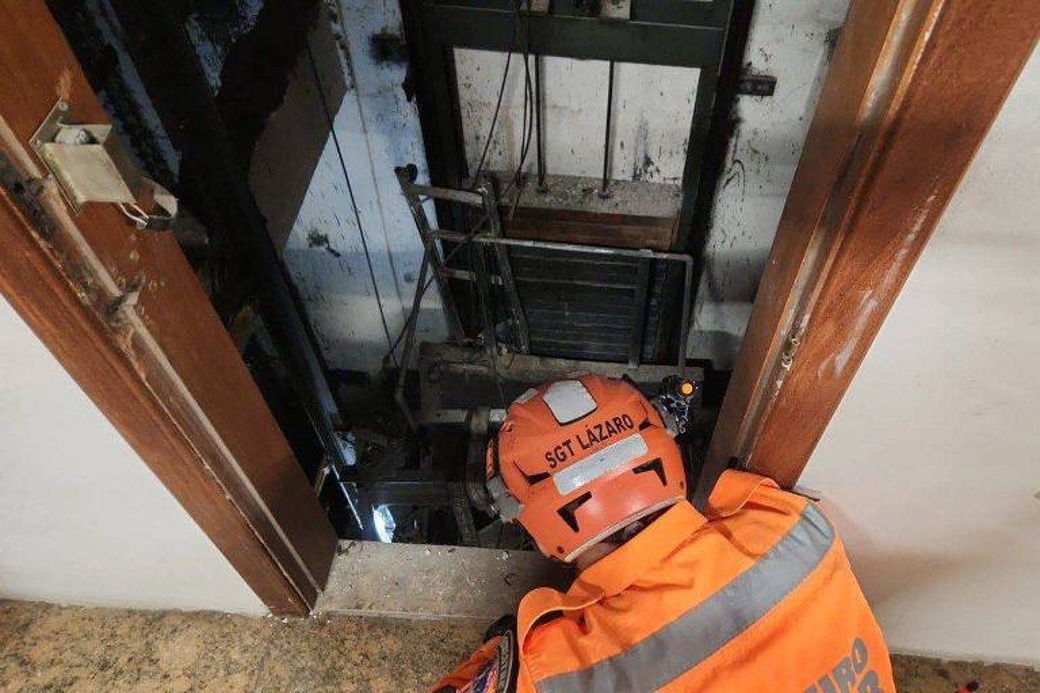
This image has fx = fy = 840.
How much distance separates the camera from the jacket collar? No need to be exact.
Approximately 97 centimeters.
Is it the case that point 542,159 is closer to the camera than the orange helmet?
No.
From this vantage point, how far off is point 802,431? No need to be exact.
Approximately 91 centimeters.
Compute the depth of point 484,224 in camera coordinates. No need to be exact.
Approximately 153 centimeters.
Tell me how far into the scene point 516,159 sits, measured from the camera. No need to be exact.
Approximately 146 centimeters.
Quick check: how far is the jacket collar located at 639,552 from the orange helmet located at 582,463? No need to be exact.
Approximately 14 centimeters.
